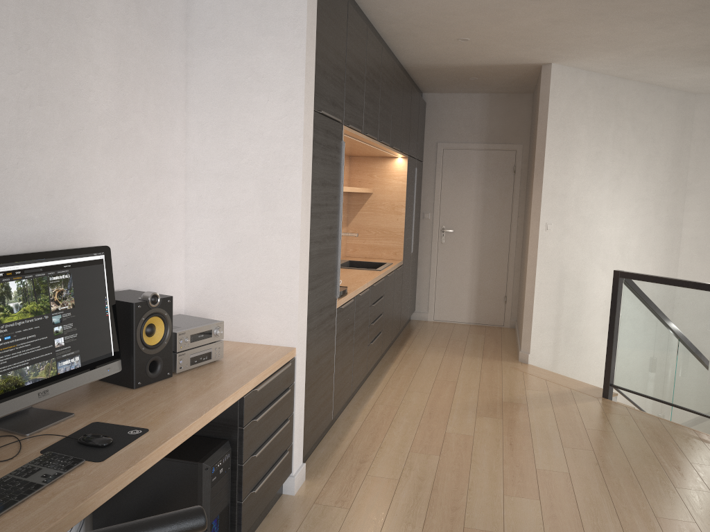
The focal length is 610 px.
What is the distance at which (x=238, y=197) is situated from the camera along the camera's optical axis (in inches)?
117

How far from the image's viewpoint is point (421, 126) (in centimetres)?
690

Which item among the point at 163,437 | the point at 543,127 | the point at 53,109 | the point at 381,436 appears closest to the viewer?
the point at 163,437

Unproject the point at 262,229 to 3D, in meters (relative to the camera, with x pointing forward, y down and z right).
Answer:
(2.96, -0.18, -0.45)

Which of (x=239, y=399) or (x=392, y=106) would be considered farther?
(x=392, y=106)

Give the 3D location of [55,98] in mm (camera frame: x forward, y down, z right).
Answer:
(2117, -579, -1030)

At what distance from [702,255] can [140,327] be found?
638 centimetres

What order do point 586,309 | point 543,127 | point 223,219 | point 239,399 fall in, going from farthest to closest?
point 586,309 > point 543,127 > point 223,219 > point 239,399

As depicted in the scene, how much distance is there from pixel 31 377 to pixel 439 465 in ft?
7.54

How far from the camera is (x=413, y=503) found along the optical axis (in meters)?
3.02

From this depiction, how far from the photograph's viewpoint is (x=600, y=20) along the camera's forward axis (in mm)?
4050

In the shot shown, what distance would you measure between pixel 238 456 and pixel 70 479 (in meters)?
0.91

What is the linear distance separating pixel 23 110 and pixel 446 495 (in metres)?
2.53

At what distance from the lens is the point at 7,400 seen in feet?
5.86

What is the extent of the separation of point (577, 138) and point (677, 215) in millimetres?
1850

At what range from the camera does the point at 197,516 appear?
38.4 inches

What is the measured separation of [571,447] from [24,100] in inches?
135

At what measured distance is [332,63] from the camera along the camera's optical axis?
327cm

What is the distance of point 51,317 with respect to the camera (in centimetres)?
195

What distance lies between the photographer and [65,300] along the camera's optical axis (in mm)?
2005

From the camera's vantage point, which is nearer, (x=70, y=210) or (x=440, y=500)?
(x=70, y=210)

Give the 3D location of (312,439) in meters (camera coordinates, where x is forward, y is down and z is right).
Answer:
(3.37, 0.95, -0.23)
